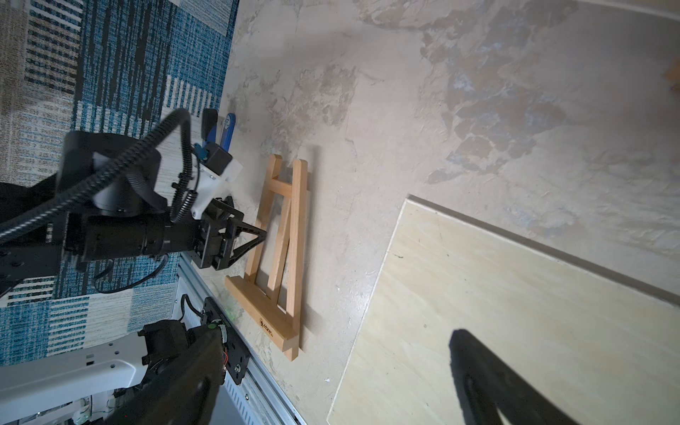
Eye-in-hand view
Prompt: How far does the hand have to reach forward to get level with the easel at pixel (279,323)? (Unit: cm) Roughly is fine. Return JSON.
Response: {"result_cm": 19}

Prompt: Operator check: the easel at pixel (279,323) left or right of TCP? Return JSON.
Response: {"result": "left"}

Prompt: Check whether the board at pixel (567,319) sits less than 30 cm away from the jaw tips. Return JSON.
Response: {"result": true}

